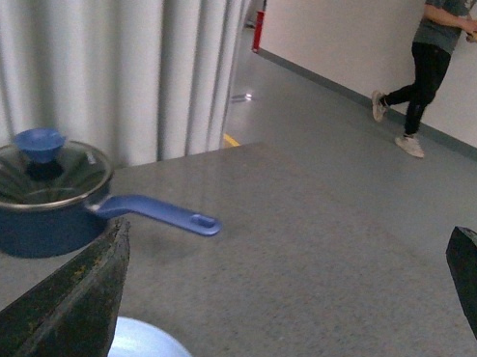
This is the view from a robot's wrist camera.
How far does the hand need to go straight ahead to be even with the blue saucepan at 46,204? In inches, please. roughly 11.3 in
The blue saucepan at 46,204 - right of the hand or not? no
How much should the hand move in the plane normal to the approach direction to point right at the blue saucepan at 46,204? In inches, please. 10.1 in left, 8.4 in down
